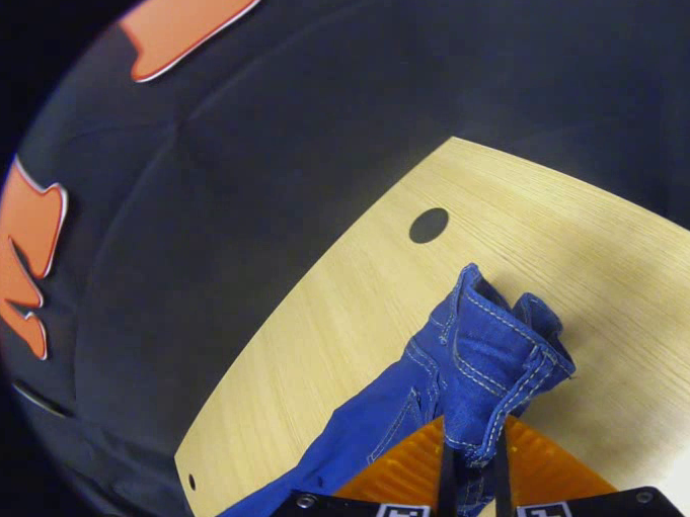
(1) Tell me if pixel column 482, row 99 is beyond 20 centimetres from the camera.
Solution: yes
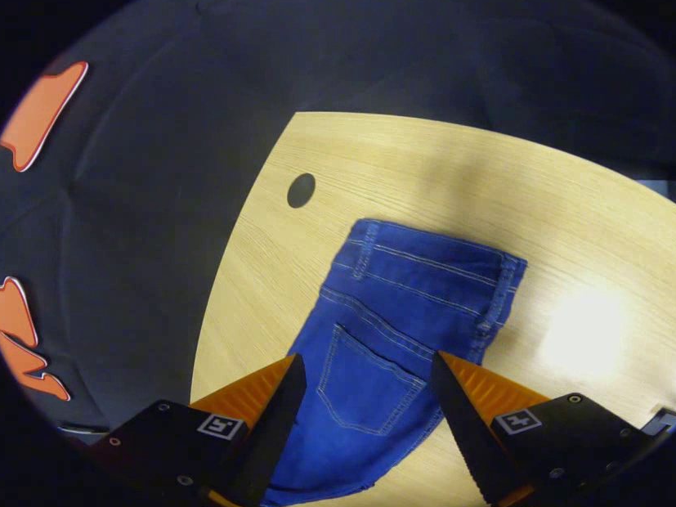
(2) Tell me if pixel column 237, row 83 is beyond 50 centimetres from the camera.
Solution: no
